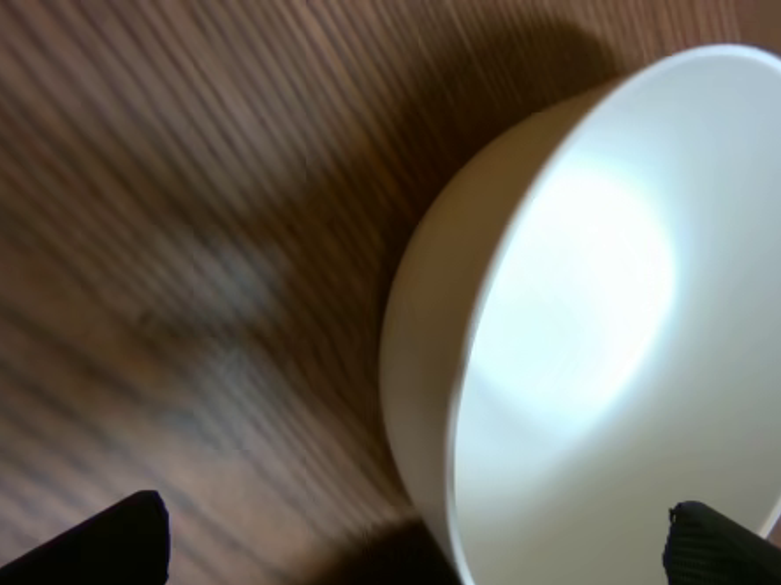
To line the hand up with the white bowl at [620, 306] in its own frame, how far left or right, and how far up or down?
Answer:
right 8.0 centimeters, down 2.4 centimeters
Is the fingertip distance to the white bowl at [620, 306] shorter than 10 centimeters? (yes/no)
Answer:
no
